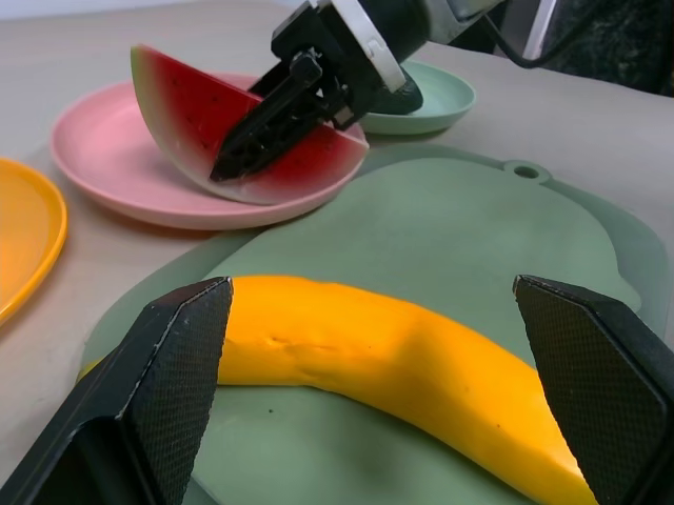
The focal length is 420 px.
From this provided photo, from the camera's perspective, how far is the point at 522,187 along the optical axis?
30.0 cm

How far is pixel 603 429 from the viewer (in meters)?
0.069

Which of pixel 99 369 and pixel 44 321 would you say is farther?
pixel 44 321

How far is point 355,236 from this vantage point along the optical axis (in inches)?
9.44

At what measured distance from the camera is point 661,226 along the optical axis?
0.902ft

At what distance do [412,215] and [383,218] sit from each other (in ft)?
0.064

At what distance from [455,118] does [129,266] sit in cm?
29.3

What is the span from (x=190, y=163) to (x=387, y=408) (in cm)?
17.7

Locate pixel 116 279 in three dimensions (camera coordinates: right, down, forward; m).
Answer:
(-0.107, 0.012, 0.201)

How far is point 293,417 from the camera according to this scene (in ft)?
0.489

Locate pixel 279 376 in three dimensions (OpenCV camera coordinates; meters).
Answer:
(-0.021, 0.044, 0.152)

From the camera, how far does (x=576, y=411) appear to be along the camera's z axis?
0.252 feet

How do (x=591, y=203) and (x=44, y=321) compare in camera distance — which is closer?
(x=44, y=321)

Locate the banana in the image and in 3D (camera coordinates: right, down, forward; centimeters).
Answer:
[390,357], at (1.8, 3.5, 14.2)

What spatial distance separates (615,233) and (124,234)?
11.67 inches

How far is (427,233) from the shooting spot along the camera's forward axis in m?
0.248

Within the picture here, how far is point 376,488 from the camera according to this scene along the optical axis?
13.2 centimetres

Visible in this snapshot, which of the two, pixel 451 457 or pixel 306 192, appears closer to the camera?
pixel 451 457
